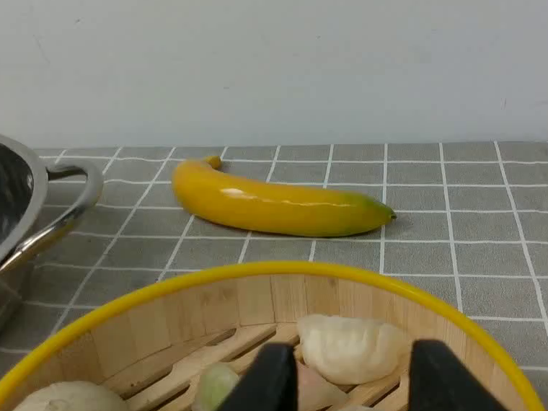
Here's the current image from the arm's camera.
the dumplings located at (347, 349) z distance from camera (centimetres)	29.9
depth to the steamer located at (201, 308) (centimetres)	33.3
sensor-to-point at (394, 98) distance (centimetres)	53.8
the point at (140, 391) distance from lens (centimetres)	32.0
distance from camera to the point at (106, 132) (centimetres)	59.8
